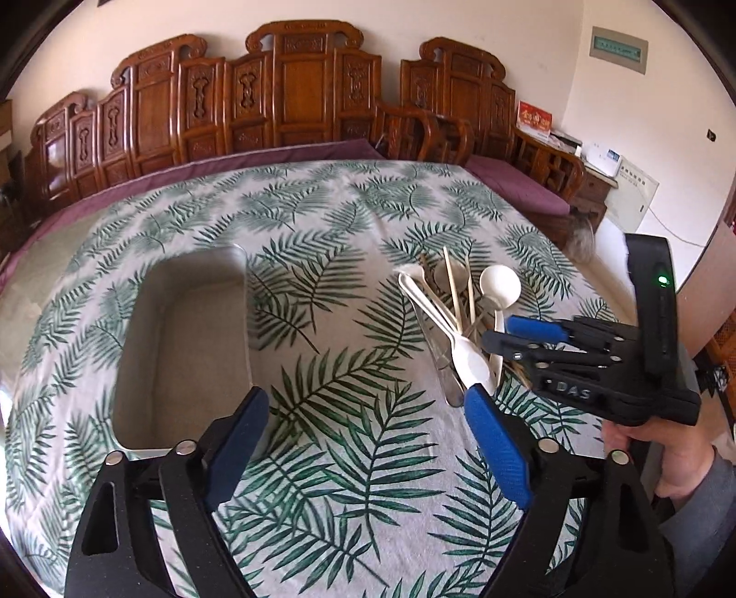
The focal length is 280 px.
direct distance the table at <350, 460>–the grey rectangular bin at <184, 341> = 0.198 meters.
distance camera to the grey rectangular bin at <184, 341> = 0.243 meters.
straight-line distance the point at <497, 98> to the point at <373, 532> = 1.773 meters.
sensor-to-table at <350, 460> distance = 0.194 meters.
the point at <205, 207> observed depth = 0.430 meters.
